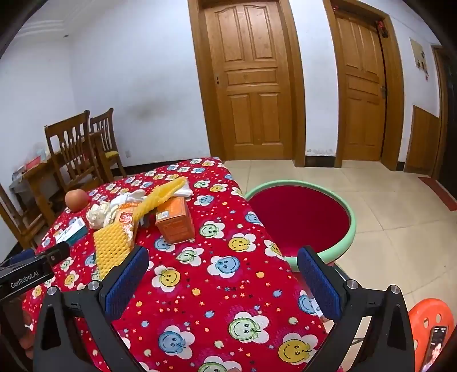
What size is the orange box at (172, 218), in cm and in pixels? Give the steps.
True size: about 6.3 cm
Edges: (167, 200), (180, 242)
Size in the image = sqrt((180 - 167)^2 + (242 - 200)^2) = 44 px
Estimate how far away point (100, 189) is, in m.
0.477
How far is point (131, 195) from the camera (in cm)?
30.6
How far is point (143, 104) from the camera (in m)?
1.609
